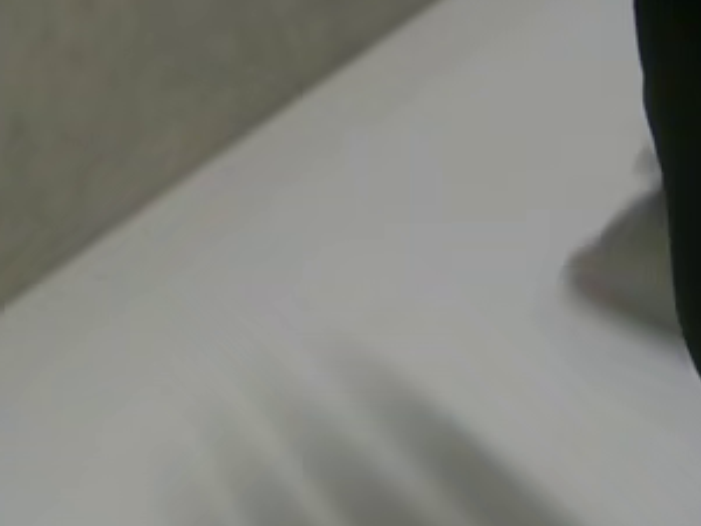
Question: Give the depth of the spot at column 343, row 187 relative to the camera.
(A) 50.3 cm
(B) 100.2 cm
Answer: A

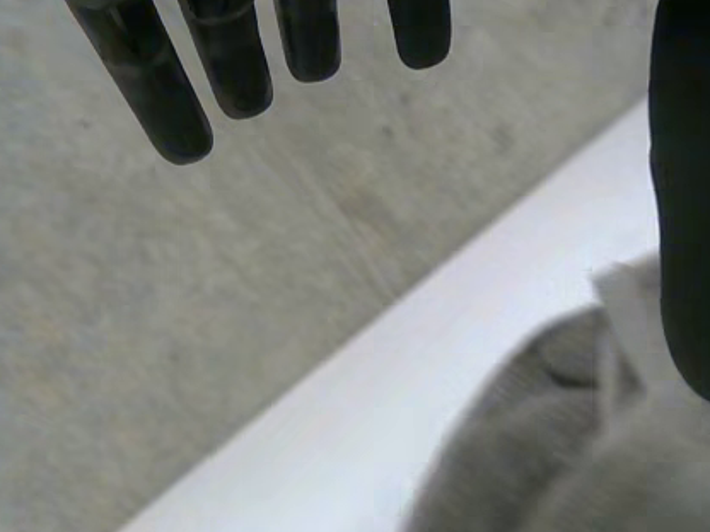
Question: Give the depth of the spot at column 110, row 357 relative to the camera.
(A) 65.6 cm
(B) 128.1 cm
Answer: A

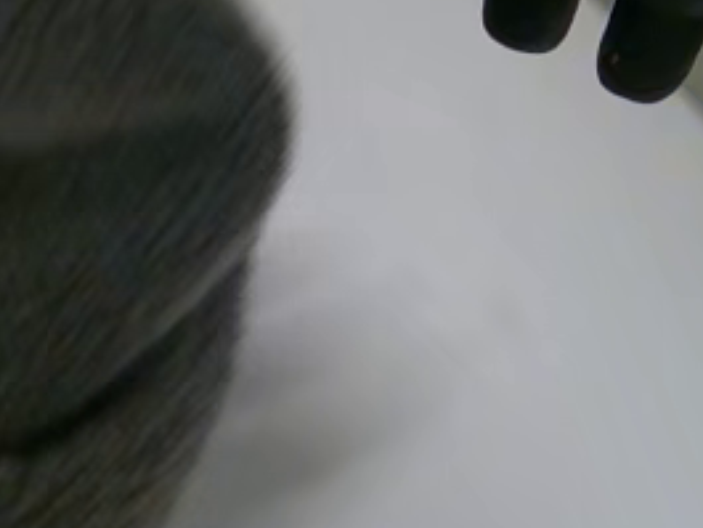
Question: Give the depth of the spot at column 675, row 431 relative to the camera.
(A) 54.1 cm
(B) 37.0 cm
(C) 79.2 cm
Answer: B

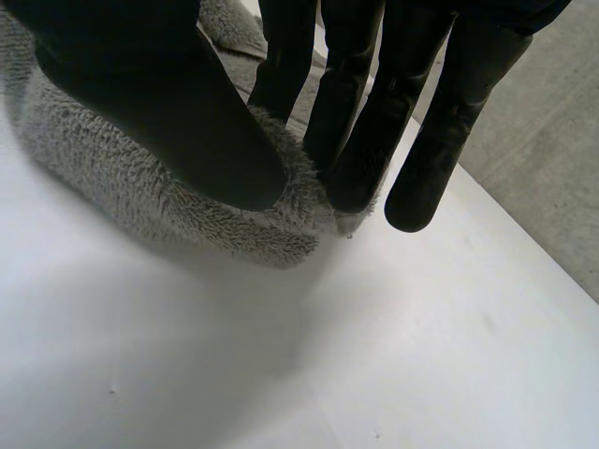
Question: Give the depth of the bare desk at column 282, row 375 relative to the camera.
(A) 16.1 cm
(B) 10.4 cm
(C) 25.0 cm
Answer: A

